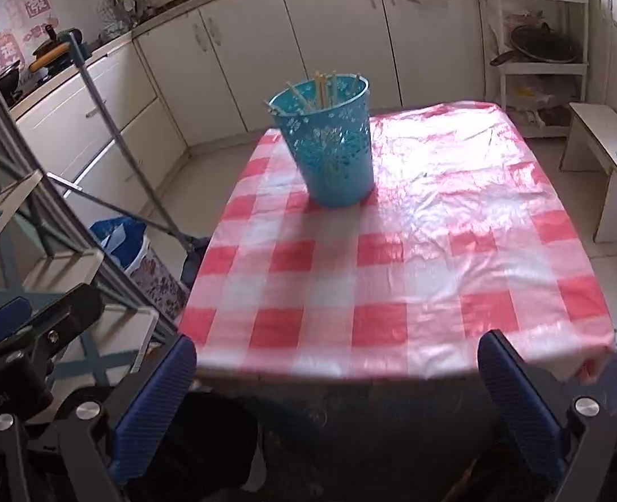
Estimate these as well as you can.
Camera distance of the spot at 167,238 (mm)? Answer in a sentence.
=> The spot at 167,238 sits 1329 mm from the camera.
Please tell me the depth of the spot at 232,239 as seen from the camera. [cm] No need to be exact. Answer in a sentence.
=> In camera coordinates, the spot at 232,239 has a depth of 51 cm.
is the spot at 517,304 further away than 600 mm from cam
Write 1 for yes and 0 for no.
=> 0
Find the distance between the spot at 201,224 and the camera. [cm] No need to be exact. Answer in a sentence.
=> The depth of the spot at 201,224 is 135 cm.
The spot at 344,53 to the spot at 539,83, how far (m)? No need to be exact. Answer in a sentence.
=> Between the spot at 344,53 and the spot at 539,83, the distance is 0.78 m.
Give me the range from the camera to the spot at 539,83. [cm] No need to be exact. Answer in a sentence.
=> The spot at 539,83 has a depth from the camera of 95 cm.
